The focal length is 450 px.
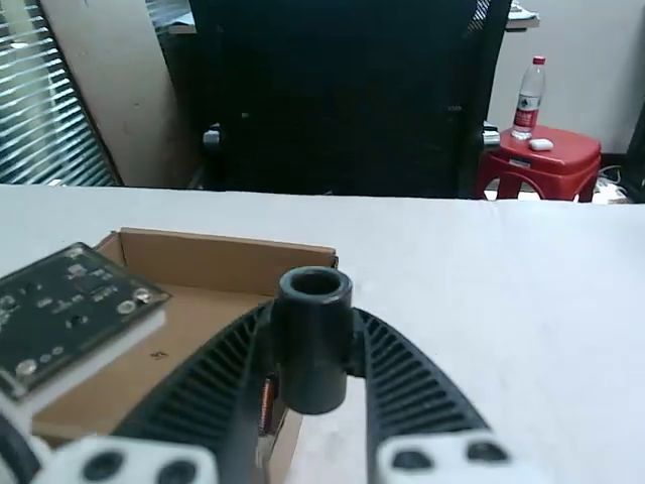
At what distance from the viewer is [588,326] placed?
0.276 meters

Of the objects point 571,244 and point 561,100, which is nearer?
point 571,244

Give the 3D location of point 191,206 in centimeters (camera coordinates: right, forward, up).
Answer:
(-13.1, 41.7, 3.3)

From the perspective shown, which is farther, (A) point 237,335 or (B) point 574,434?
(B) point 574,434

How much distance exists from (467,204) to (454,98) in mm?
226

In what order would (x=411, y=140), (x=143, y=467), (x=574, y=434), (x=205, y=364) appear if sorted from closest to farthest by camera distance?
(x=143, y=467) → (x=205, y=364) → (x=574, y=434) → (x=411, y=140)

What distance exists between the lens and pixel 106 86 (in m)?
1.016

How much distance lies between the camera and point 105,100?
101.3 centimetres

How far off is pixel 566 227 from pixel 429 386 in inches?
12.60

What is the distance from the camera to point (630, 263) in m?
0.321

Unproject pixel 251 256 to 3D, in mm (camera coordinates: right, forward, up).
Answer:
(-54, 296, -9)

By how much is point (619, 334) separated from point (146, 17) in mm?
1270

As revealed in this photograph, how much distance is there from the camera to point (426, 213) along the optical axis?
1.287 ft

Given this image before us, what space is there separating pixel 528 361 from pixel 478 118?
15.71 inches

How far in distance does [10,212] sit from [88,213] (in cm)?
7.5

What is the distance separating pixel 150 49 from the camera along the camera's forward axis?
117.7 cm

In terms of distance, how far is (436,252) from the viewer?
34.6 centimetres

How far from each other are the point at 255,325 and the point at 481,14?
52.5 cm

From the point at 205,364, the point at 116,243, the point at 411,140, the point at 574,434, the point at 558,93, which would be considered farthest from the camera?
the point at 558,93

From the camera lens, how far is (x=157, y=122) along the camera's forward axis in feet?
3.957

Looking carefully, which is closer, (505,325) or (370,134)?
(505,325)

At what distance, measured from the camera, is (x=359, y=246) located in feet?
1.170

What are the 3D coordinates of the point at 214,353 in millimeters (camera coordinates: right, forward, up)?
(-27, 103, -25)
